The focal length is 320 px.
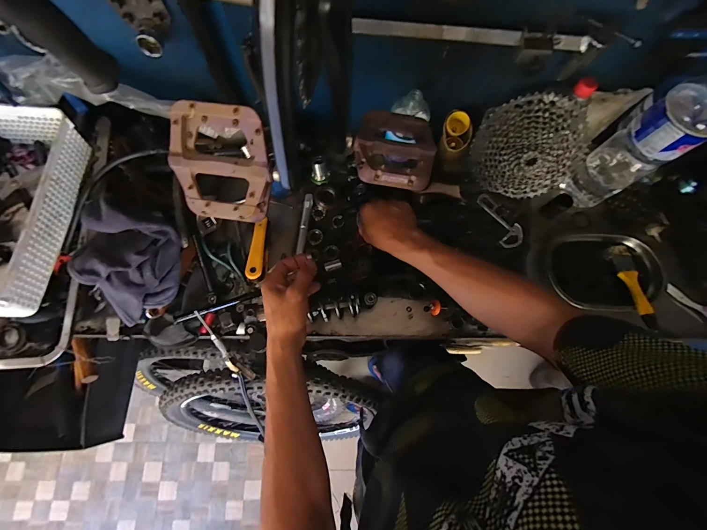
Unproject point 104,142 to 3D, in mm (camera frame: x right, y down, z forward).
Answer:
(-414, -204, 532)

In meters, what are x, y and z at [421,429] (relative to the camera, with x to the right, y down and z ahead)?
(0.087, 0.209, 0.407)

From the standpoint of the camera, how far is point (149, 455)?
4.144 ft

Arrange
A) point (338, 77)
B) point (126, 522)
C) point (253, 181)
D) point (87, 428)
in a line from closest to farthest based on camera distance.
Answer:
1. point (338, 77)
2. point (253, 181)
3. point (87, 428)
4. point (126, 522)

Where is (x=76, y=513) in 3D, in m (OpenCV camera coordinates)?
(-1.054, 0.946, 1.214)

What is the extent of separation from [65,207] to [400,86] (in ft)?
1.945

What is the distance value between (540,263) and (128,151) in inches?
31.37

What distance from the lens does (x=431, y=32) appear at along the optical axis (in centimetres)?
45.3

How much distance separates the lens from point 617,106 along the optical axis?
0.612 metres

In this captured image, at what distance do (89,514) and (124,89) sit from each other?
1545mm

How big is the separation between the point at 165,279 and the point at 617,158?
2.866 feet

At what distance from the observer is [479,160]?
25.05 inches

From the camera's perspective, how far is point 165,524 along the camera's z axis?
1.222m

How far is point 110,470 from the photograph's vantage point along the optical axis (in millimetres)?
1240

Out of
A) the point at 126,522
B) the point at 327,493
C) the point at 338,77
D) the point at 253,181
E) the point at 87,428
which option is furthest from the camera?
the point at 126,522

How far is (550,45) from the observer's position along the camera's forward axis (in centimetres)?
46.3

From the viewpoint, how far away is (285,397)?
399 mm

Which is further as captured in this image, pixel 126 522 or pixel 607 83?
pixel 126 522

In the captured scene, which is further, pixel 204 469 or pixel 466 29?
pixel 204 469

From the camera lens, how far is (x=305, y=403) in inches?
16.30

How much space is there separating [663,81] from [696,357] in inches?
22.06

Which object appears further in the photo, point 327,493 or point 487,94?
point 487,94

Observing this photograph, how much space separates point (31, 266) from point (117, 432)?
0.476m
